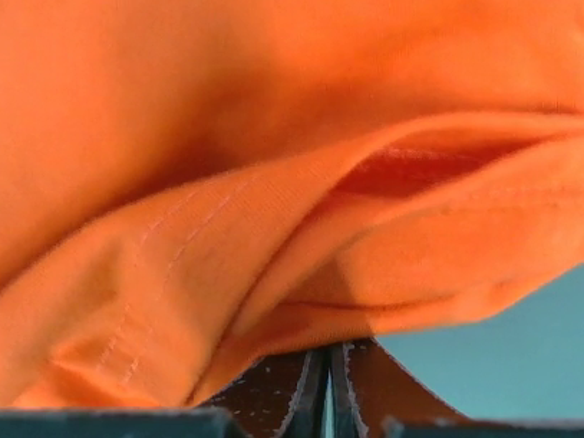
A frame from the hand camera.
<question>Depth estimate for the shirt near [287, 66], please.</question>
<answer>Roughly 0.125 m from the viewpoint.</answer>
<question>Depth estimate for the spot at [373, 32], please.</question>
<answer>Roughly 0.123 m from the viewpoint.</answer>
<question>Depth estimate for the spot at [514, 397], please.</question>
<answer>Roughly 0.161 m from the viewpoint.</answer>
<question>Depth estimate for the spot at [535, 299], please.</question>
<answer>Roughly 0.151 m from the viewpoint.</answer>
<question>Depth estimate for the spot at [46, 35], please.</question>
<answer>Roughly 0.124 m from the viewpoint.</answer>
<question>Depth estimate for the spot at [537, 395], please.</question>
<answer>Roughly 0.161 m from the viewpoint.</answer>
